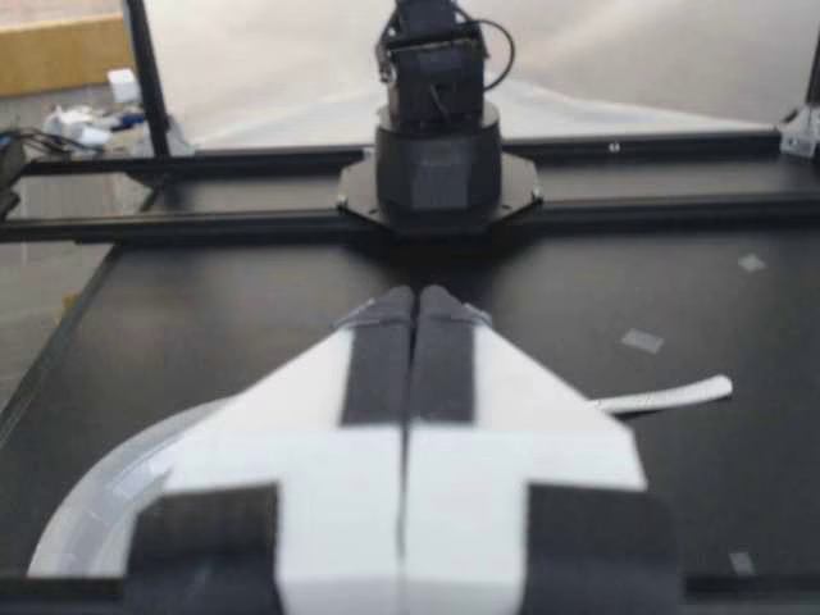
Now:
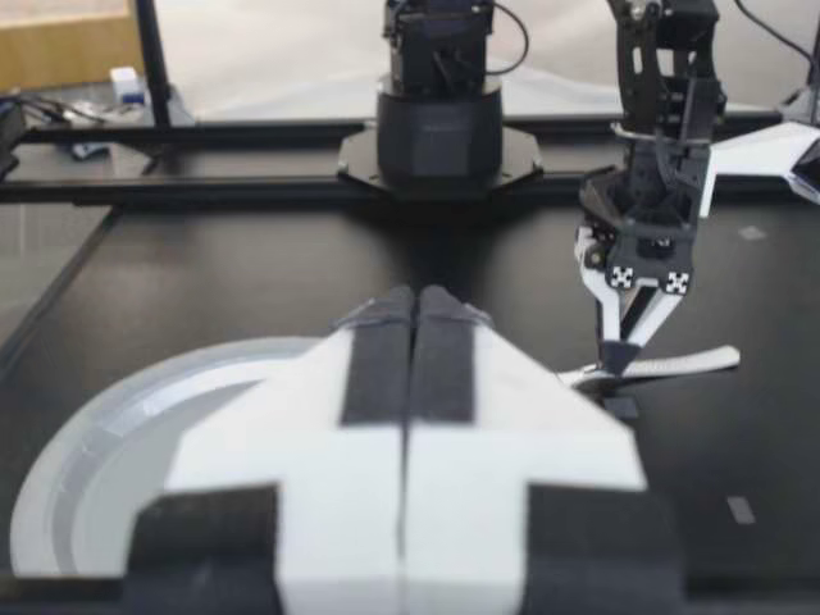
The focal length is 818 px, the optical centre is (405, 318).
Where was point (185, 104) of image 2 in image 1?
[183, 134]
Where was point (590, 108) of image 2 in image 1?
[591, 128]
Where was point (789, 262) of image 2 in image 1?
[790, 295]
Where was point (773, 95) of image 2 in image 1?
[772, 113]
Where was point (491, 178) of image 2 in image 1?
[491, 211]
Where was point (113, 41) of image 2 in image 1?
[110, 42]
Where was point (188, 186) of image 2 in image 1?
[190, 222]
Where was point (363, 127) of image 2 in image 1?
[362, 155]
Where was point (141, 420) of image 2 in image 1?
[149, 481]
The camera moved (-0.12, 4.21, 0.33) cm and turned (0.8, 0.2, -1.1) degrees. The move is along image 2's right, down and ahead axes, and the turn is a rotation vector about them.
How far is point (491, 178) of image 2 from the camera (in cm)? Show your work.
Match in image 1: (491, 211)
Lens distortion: small
With the camera's turn undone = (491, 211) rotated by (-0.8, -0.2, 1.1) degrees = (490, 224)
Parallax in y = 224 - 178 = 46 px
Pixels from centre = 224 - 318 = -94 px
Depth = (focal length * move down - pixels from centre * move ahead) / parallax = (818 * 4.21 - (-94) * 0.33) / 46 = (3443.78 - (-31.02)) / 46 = 3474.8 / 46 = 75.5 cm
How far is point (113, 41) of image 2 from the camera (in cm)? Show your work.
Match in image 1: (110, 42)
Lens distortion: small
With the camera's turn undone = (110, 42) rotated by (-0.8, -0.2, 1.1) degrees = (113, 49)
Parallax in y = 49 - 41 = 8 px, too small to triangulate
Estimated depth ≈ 380.5 cm
